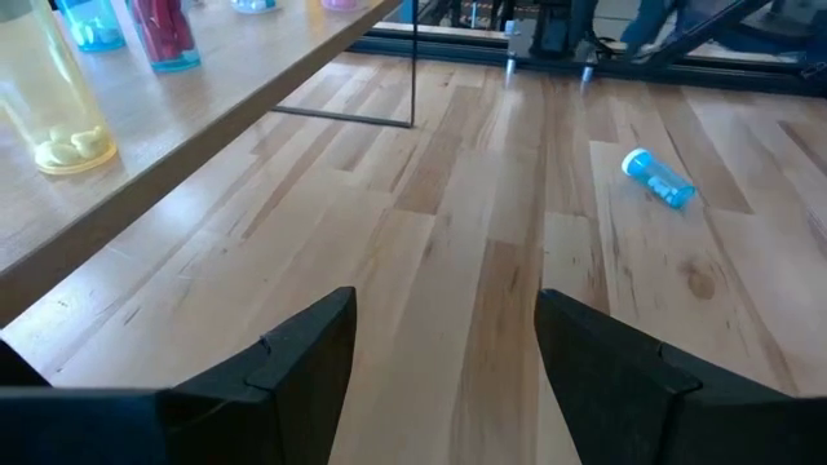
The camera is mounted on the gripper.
- Is there more horizontal room between the pale yellow bottle near column 49, row 105 and the left edge of the photo than between it and the right edge?
- No
- If someone wrongly assumed the translucent blue bottle near column 107, row 39 and the pale yellow bottle near column 49, row 105 were equally far from the camera, would they underestimate or overestimate how big the translucent blue bottle near column 107, row 39 is compared with the pale yellow bottle near column 49, row 105?
- Underestimate
- Suppose you trimmed away the left half of the picture. Would most of the pale yellow bottle near column 49, row 105 remain?
- No
- Could a small rightward step, from the camera's view, help line the gripper up with the translucent blue bottle near column 107, row 39?
- No
